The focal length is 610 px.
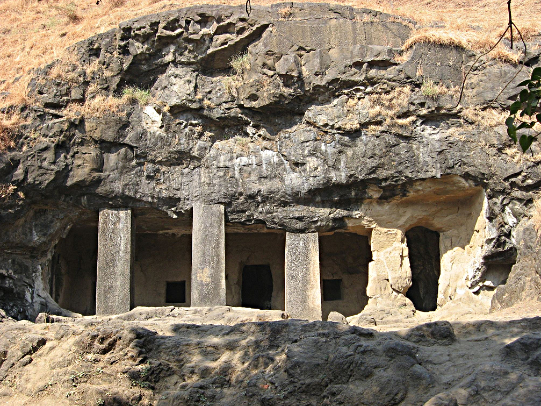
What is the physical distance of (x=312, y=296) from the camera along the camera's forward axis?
1329 centimetres

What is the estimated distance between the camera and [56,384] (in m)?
6.78

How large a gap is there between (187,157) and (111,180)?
173cm

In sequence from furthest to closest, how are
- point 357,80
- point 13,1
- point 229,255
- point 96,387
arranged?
point 13,1 → point 229,255 → point 357,80 → point 96,387

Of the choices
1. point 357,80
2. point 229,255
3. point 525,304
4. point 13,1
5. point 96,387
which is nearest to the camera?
point 96,387

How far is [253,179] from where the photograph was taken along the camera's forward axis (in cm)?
1351

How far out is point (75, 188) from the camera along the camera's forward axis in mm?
13201

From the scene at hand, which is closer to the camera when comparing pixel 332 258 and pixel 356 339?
pixel 356 339

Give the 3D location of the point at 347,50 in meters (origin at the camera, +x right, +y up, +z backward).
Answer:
(1.70, 3.36, -13.45)

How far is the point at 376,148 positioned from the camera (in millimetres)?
13122

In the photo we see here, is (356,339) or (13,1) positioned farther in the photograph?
(13,1)

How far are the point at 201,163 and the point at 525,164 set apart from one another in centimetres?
695

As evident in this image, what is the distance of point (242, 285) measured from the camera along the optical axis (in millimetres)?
16844

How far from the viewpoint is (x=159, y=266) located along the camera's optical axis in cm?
1635

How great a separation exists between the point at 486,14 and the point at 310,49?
24.4 feet

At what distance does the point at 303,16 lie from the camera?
45.4 feet

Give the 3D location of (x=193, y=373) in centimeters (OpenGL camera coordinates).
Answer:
(-86, -190, -677)

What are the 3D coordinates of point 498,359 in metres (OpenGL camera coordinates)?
(2.43, -1.66, -6.47)

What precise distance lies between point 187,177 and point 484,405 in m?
9.19

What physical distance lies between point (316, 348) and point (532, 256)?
7.12m

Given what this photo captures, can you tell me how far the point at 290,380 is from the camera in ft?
20.7

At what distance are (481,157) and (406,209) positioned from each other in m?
2.02

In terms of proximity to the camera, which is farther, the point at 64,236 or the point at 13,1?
the point at 13,1
